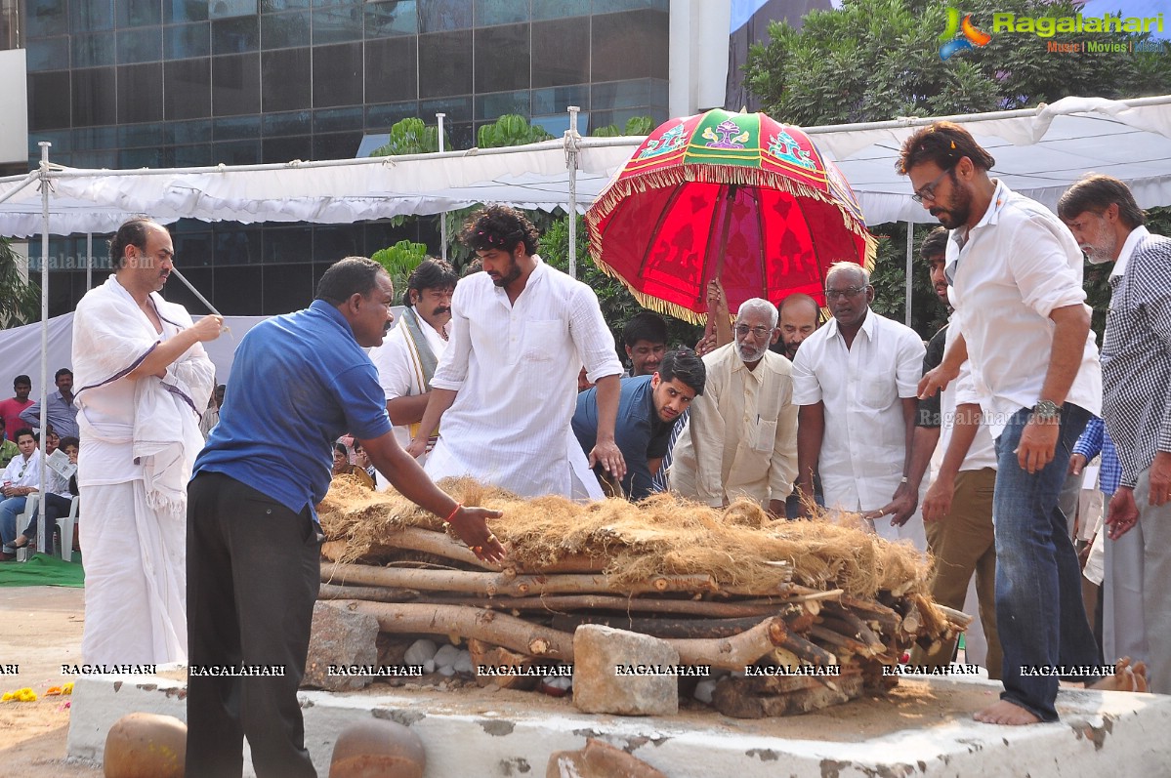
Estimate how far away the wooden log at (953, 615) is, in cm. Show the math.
Edges: (934, 603), (972, 622)
Physical span ≈ 15.7 cm
Span in pixels = √((972 - 934)² + (622 - 603)²) = 42 px
Focal length ≈ 1270 px
Distance from the camera = focal length × physical span / span in pixels = 1270 × 15.7 / 42 = 474.7 cm
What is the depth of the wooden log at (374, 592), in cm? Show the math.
Edges: (318, 591), (419, 594)
Physical span ≈ 38.1 cm
Span in pixels = √((419 - 318)² + (594 - 591)²) = 101 px
Distance from the camera = focal length × physical span / span in pixels = 1270 × 38.1 / 101 = 479.1 cm
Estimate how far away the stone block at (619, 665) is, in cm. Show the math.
Edges: (572, 664), (678, 664)
Physical span ≈ 33.2 cm
Span in pixels = 678 - 572 = 106 px
Distance from the camera = focal length × physical span / span in pixels = 1270 × 33.2 / 106 = 397.8 cm
